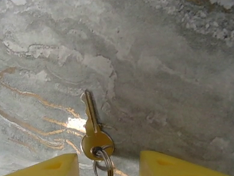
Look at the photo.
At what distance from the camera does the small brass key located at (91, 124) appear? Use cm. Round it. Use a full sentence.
In this image, the depth of the small brass key located at (91, 124) is roughly 10 centimeters.
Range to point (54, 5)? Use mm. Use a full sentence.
Seen from the camera, point (54, 5) lies at a depth of 87 millimeters.
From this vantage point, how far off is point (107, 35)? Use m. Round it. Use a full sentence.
In this image, the depth of point (107, 35) is roughly 0.08 meters.
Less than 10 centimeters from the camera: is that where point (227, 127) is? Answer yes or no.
Yes
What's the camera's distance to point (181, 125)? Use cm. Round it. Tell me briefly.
The depth of point (181, 125) is 9 centimeters.
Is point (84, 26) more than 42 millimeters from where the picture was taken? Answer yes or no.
Yes
